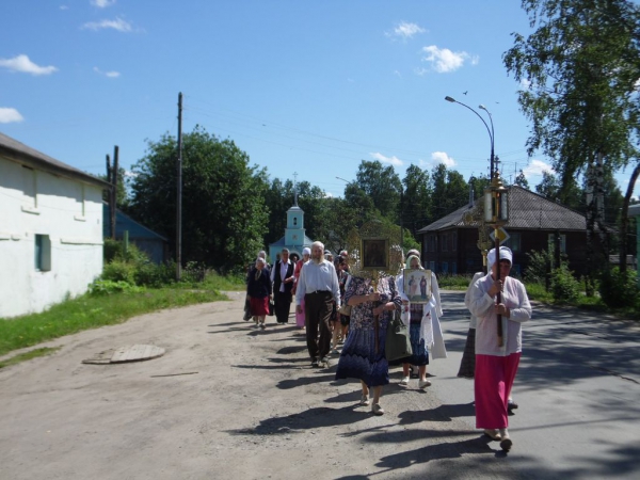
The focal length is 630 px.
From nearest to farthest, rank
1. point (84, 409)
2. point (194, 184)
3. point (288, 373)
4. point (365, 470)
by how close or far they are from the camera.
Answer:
point (365, 470) → point (84, 409) → point (288, 373) → point (194, 184)

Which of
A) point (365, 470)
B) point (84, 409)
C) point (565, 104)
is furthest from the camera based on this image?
point (565, 104)

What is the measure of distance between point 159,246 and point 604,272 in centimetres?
3086

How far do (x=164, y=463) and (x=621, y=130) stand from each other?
19.6 meters

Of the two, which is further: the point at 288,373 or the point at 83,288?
the point at 83,288

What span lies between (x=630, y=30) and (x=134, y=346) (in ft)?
58.3

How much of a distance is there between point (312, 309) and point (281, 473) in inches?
197

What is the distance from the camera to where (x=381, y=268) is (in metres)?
7.12

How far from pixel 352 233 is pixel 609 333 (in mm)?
10616

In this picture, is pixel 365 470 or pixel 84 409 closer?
pixel 365 470

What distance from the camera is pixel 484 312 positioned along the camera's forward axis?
19.4 ft

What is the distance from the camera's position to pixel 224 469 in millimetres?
5254

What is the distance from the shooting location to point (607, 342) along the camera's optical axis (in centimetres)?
1345

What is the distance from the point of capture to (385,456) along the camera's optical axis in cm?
551

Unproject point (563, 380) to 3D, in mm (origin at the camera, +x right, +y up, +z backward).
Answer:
(3470, -1997, -8930)

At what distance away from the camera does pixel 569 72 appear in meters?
23.3

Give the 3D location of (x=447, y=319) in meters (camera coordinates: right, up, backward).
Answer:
(3.97, -2.47, -19.52)

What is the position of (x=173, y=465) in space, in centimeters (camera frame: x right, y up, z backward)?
(-126, -194, -539)

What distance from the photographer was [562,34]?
77.5 ft

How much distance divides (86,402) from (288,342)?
566 centimetres

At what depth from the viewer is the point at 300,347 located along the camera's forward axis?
1271 centimetres

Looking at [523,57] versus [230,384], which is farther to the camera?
[523,57]

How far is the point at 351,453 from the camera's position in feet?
18.4
